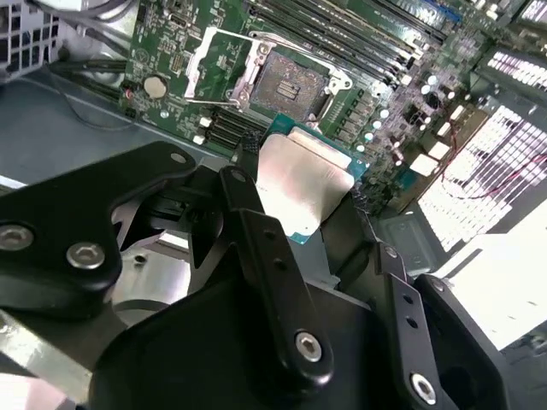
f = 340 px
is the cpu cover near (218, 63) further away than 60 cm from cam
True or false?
False.
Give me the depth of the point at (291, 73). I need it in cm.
Around 30.5 cm.
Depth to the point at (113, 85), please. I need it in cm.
Around 33.6 cm.
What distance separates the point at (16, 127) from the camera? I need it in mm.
Around 255 mm.
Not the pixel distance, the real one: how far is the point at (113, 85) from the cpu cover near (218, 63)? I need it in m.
Around 0.114 m.
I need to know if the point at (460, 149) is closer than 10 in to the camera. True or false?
False.
